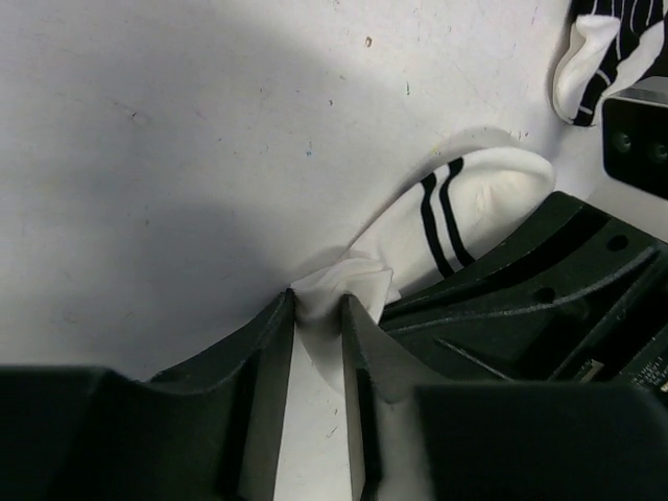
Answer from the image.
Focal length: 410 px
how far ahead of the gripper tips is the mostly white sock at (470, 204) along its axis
approximately 6.2 cm

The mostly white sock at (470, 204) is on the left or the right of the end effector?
right

